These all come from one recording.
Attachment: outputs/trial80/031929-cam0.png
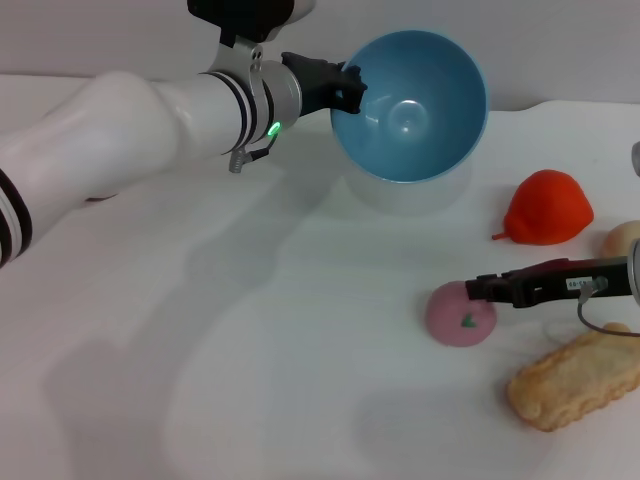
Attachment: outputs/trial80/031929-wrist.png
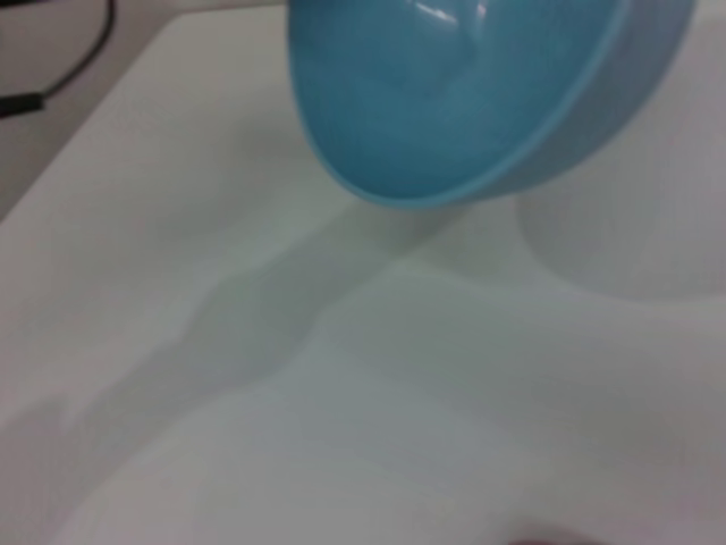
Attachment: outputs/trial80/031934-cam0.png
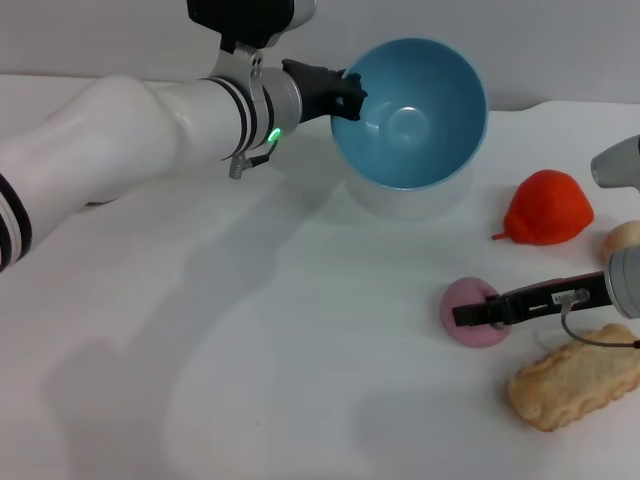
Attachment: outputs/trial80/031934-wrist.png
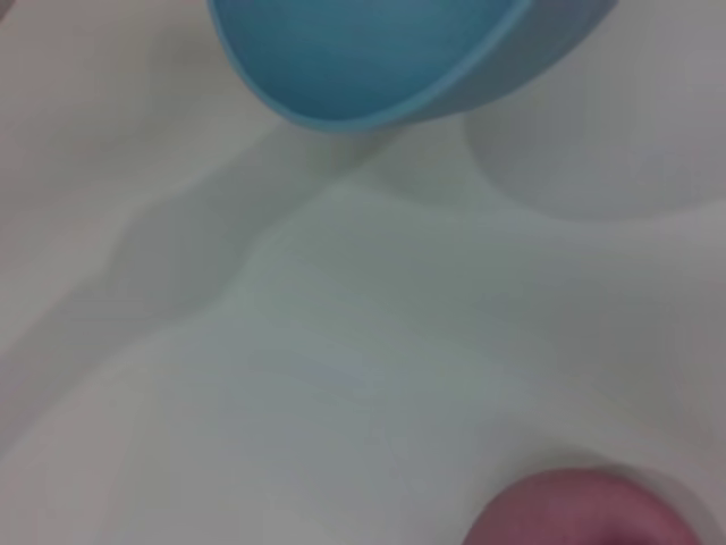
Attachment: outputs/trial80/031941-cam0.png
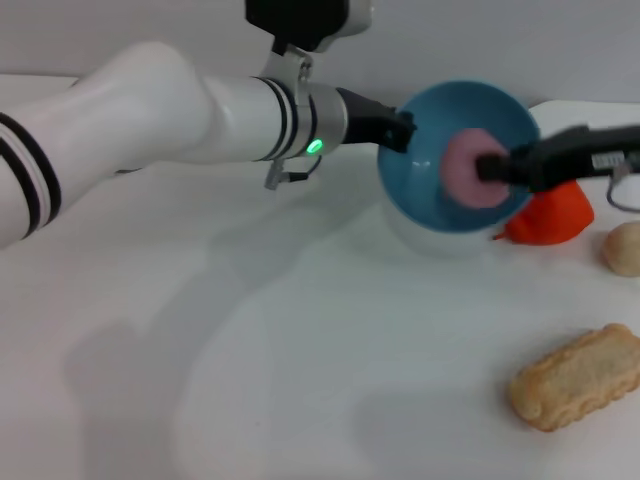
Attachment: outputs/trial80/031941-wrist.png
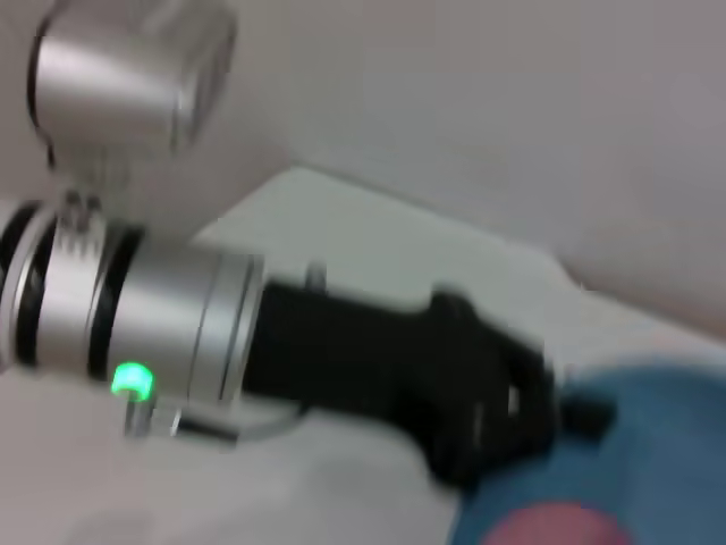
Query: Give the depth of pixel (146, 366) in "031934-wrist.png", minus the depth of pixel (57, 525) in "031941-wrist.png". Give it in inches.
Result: -6.5 inches.
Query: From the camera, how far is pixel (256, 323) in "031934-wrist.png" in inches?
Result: 12.4 inches.
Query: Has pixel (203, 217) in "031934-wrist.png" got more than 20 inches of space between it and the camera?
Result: No.
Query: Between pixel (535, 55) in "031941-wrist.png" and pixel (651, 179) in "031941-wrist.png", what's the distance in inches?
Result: 4.3 inches.
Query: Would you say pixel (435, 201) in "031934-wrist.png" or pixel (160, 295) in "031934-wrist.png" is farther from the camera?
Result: Pixel (160, 295) in "031934-wrist.png".
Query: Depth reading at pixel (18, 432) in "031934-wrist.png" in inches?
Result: 13.9 inches.
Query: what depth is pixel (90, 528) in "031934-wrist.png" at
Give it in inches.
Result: 12.3 inches.
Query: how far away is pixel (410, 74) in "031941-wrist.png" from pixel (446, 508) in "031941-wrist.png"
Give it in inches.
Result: 12.7 inches.
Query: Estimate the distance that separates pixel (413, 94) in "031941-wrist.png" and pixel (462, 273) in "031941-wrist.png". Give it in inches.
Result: 6.0 inches.
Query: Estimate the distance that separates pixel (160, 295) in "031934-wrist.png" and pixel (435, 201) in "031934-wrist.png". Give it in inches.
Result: 5.9 inches.
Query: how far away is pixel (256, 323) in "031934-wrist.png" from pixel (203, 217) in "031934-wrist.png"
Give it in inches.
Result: 3.1 inches.
